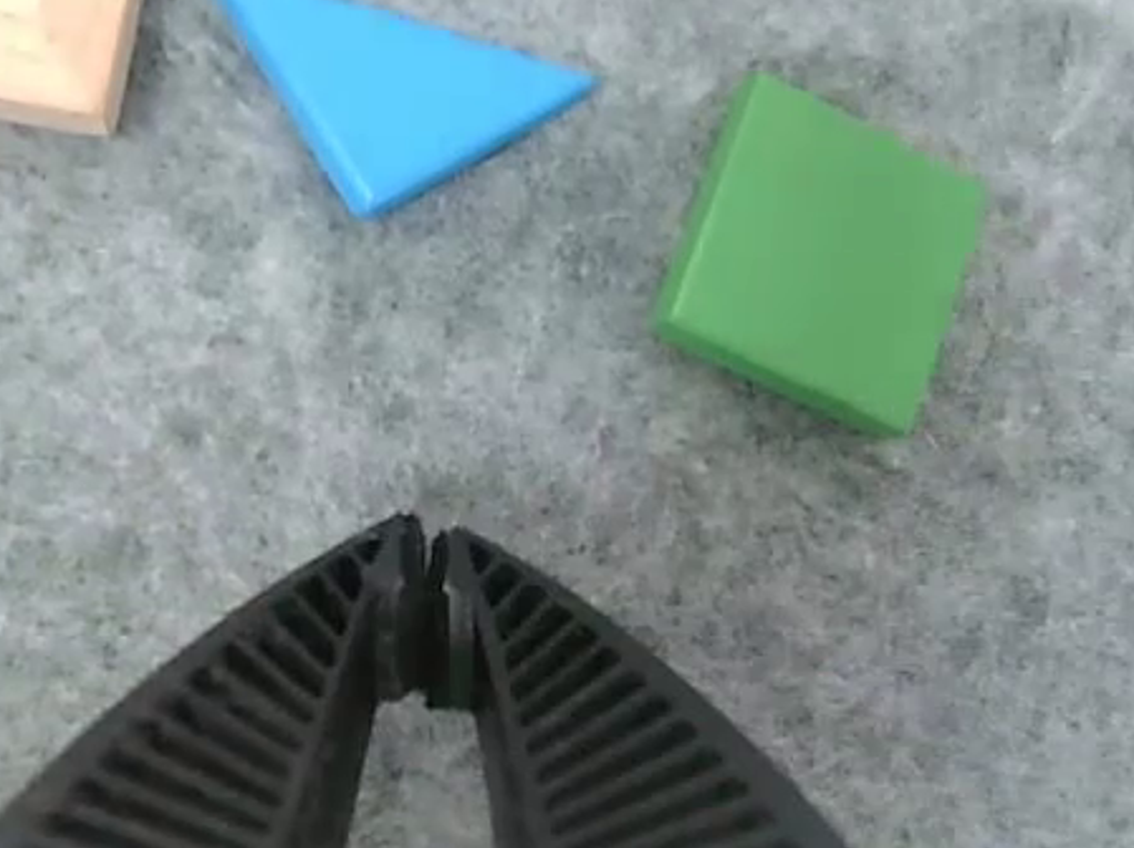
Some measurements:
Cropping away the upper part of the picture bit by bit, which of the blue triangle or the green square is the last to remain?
The green square.

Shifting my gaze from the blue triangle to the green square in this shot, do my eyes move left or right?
Right.

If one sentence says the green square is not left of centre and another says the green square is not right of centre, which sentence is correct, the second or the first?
The first.

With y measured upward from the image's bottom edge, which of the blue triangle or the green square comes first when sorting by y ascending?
The green square.

